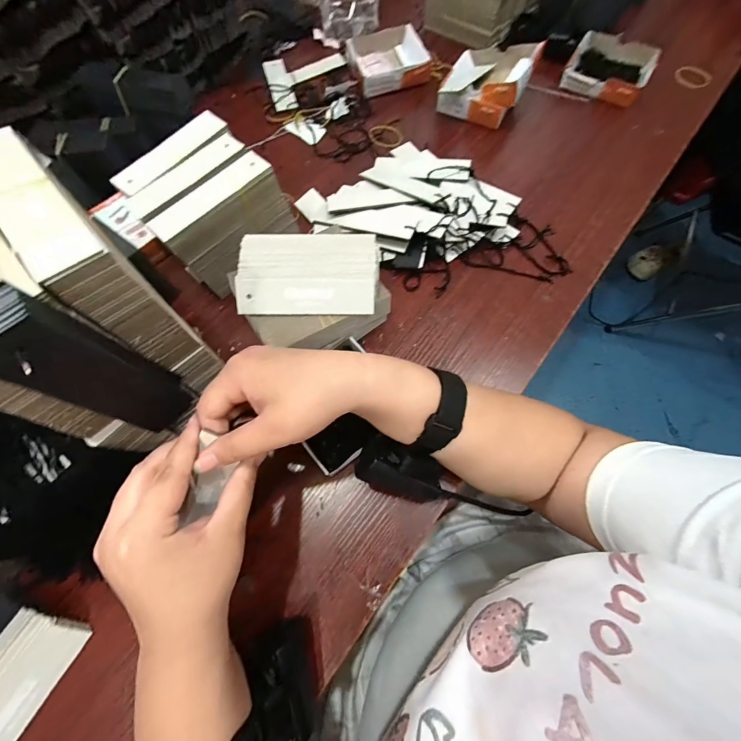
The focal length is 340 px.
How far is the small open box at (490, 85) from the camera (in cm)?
50.6
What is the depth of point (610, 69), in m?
0.522
